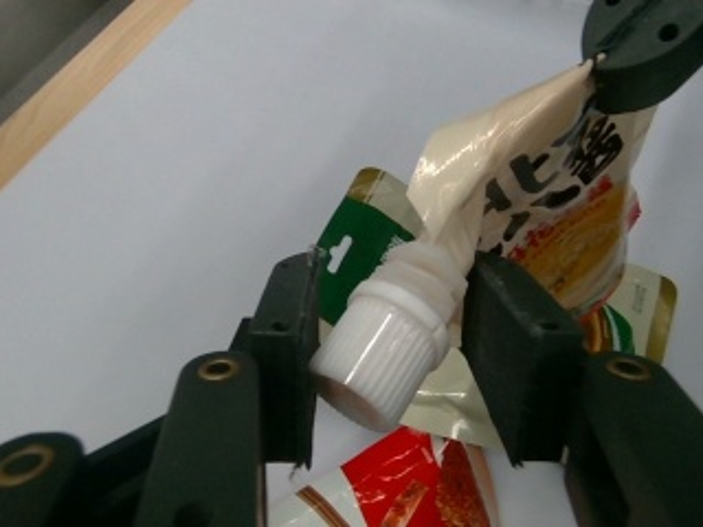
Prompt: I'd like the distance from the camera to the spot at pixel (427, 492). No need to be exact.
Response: 20 cm

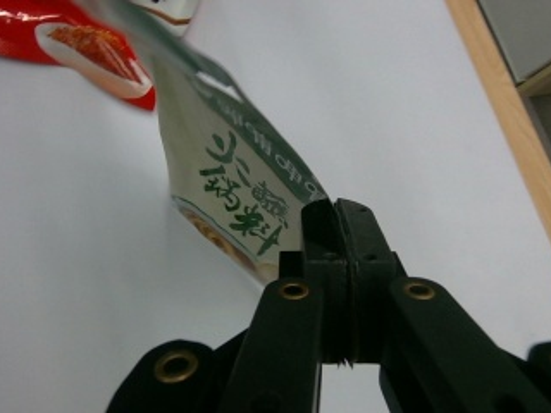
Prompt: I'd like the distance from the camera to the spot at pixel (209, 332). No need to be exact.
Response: 24 cm

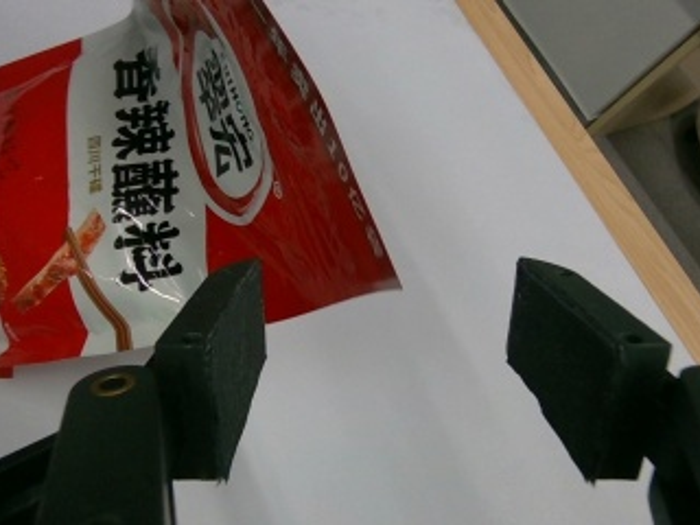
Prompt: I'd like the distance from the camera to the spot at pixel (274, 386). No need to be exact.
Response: 24 cm

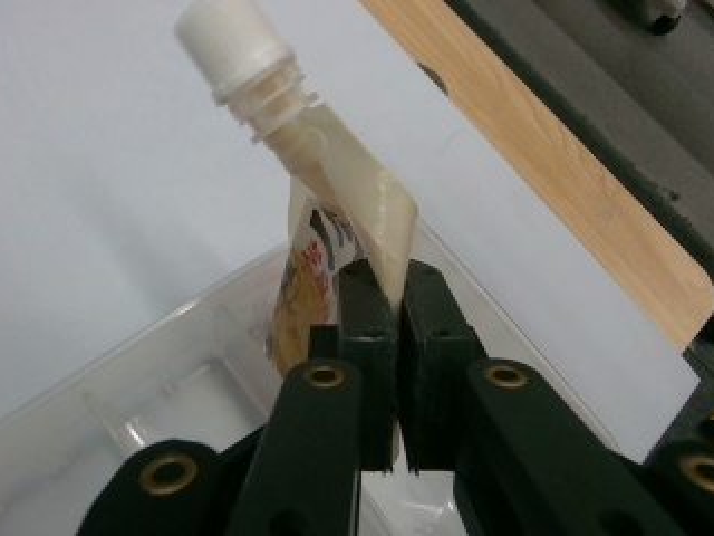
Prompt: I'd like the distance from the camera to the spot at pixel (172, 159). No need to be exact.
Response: 25 cm

